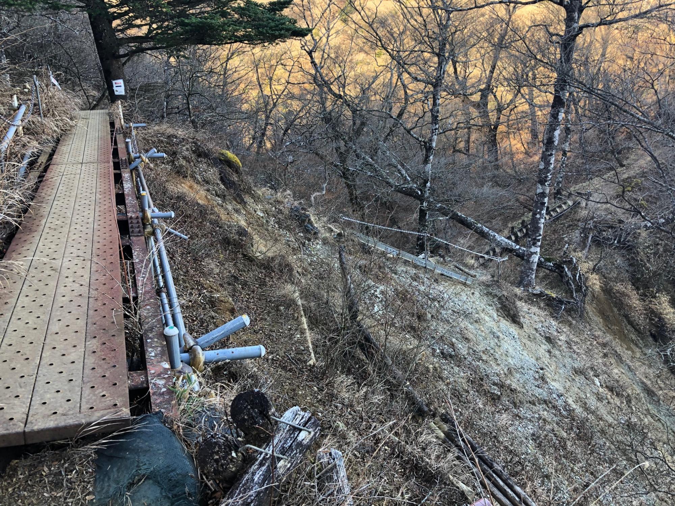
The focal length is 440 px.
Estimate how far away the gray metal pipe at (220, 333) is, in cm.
300.3
